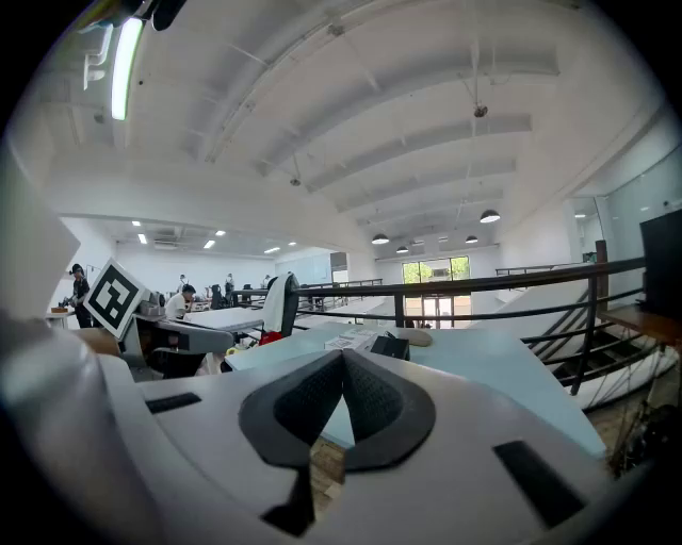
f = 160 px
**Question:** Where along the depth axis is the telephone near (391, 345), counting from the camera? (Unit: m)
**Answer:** 0.53 meters.

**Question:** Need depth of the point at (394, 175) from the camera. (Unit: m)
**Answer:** 3.82 meters.

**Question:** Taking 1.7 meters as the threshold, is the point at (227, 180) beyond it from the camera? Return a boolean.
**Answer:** True

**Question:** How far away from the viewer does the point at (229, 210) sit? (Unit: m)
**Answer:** 2.96 meters.

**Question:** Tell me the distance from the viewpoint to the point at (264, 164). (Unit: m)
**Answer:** 2.97 meters.

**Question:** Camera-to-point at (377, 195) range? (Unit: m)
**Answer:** 4.67 meters.

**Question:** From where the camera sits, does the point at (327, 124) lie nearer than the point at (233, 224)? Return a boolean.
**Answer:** True

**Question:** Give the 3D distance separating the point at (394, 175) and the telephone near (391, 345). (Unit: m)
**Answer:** 4.52 meters.

